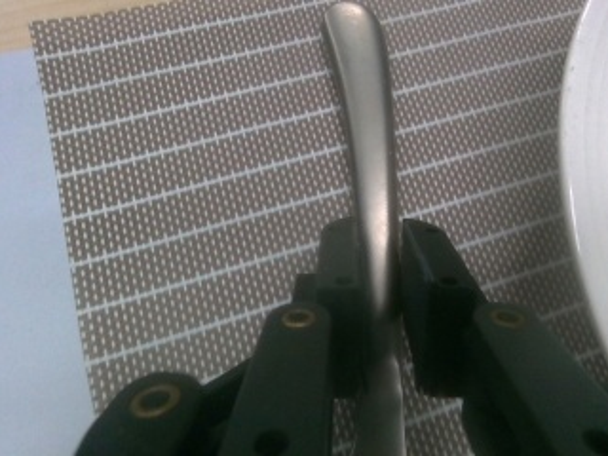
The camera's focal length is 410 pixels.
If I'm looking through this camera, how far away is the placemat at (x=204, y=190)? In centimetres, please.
about 11.6 centimetres
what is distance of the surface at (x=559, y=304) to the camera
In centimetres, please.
about 10.7 centimetres
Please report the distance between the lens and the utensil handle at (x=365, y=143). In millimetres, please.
about 105 millimetres
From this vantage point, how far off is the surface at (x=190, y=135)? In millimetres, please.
about 120 millimetres
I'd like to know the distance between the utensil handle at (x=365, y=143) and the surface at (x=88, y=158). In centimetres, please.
about 7.6 centimetres
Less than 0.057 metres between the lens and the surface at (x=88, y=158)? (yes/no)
no
